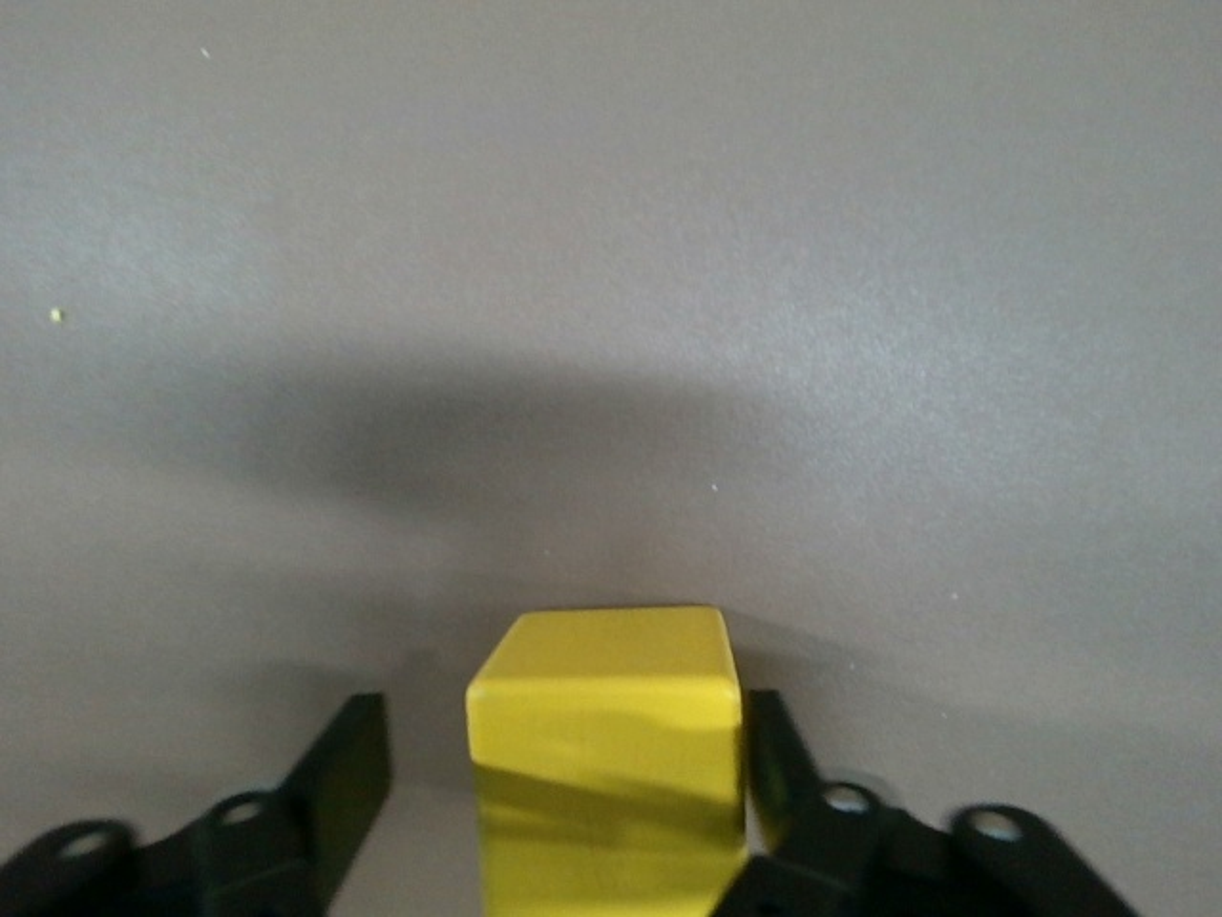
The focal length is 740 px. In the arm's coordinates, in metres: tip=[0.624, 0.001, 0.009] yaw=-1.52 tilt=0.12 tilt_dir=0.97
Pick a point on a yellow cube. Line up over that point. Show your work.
Yellow cube: pixel (604, 715)
Spot straight below the gripper: (567, 730)
Offset right in the picture: about 0.011 m
Offset up in the picture: about 0.015 m
Picture right, in the arm's axes = (cos(yaw), sin(yaw)) = (cos(-1.52), sin(-1.52)) = (0.051, -0.999)
Picture up, in the arm's axes = (-sin(yaw), cos(yaw)) = (0.999, 0.051)
Move = offset right * picture right + offset up * picture up = 0.011 * (0.051, -0.999) + 0.015 * (0.999, 0.051) = (0.016, -0.010) m
Target = tip + move = (0.624, 0.001) + (0.016, -0.010) = (0.640, -0.009) m
Distance to move = sqrt(0.016^2 + (-0.010)^2) = 0.019 m
Already lined up (within 0.02 m)? 0.019 < 0.02, so yes
